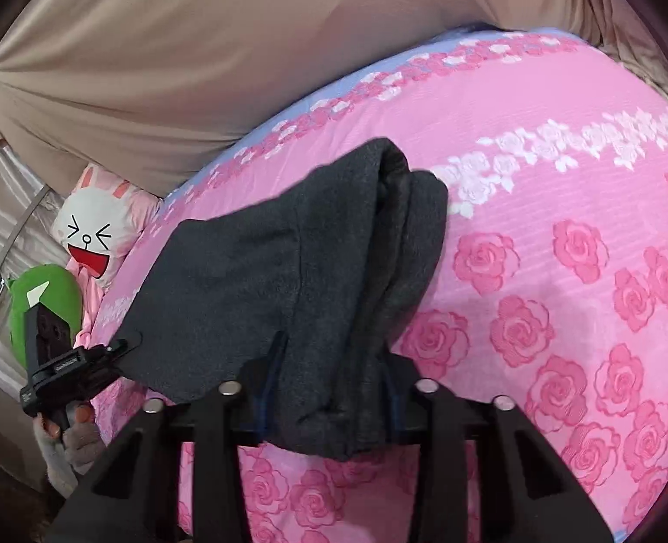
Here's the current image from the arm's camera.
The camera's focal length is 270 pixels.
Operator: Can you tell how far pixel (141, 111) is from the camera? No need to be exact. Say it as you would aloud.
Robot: forty centimetres
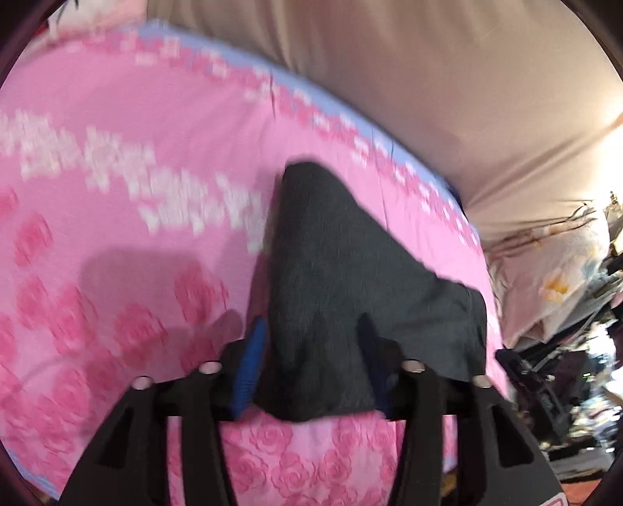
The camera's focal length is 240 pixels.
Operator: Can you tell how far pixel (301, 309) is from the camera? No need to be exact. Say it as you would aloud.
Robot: sixteen centimetres
